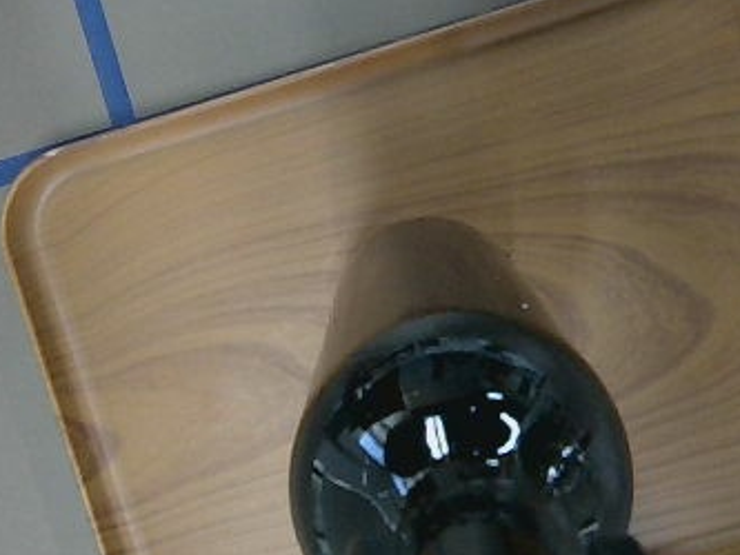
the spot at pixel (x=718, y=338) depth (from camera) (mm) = 383
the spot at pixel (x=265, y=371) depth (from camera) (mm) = 405
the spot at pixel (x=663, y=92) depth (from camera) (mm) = 376
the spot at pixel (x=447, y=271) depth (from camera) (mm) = 259
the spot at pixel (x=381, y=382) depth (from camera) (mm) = 197
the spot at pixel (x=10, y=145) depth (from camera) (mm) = 409
